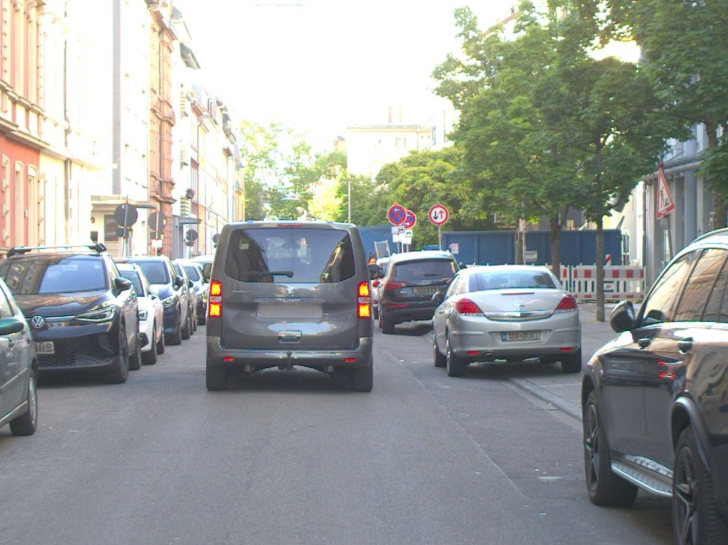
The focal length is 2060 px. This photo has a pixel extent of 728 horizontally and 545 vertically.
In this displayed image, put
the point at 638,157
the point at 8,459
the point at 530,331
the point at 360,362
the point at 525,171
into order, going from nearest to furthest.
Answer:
1. the point at 8,459
2. the point at 360,362
3. the point at 530,331
4. the point at 638,157
5. the point at 525,171

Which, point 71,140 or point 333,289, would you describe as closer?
point 333,289

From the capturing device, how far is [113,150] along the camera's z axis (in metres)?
63.5

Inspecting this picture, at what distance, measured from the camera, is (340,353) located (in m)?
21.8

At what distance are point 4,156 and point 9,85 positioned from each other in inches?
59.5

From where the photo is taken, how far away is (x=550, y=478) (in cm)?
1430

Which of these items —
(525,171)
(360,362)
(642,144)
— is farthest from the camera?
(525,171)

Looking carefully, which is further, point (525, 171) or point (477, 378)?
point (525, 171)

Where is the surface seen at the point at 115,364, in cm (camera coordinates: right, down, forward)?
(-290, 107, 2400)

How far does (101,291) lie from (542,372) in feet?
20.0

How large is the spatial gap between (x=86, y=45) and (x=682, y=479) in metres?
48.4

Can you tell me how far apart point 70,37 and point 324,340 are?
34.1 metres

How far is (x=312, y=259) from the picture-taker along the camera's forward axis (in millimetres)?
21891

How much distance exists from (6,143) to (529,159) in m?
13.7

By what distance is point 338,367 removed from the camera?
21.8 metres

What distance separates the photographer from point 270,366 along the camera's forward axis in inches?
855

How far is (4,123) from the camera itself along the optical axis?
41.8 meters

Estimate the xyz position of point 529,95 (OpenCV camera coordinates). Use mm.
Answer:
(4137, -4387, 51431)

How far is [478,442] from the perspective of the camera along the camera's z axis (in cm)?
1680

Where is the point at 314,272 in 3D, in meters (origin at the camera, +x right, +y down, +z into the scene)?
(-0.53, 0.00, 21.88)

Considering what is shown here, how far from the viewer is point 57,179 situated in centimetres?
5145

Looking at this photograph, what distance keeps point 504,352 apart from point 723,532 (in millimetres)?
16345

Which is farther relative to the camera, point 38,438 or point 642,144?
point 642,144
